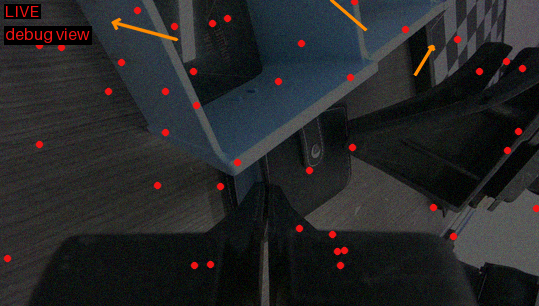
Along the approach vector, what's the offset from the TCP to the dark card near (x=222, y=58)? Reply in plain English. About 35mm along the axis.
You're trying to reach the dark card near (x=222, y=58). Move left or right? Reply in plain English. Should be left.
